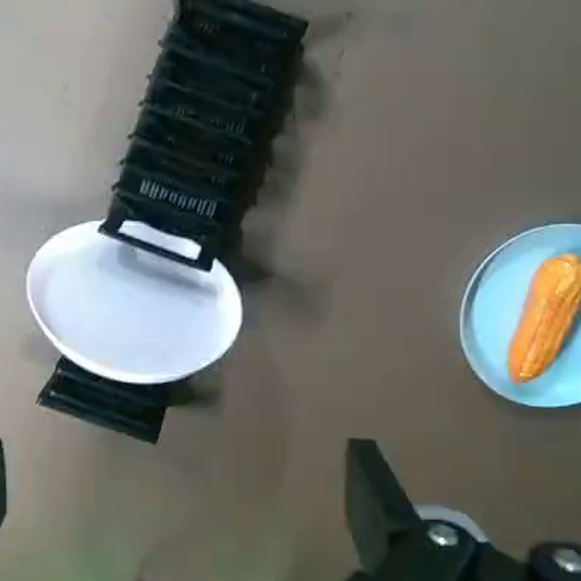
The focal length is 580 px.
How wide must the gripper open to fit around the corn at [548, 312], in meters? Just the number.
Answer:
0.043
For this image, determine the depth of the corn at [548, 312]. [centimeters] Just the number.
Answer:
53.8
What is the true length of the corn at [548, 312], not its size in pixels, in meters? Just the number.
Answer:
0.131
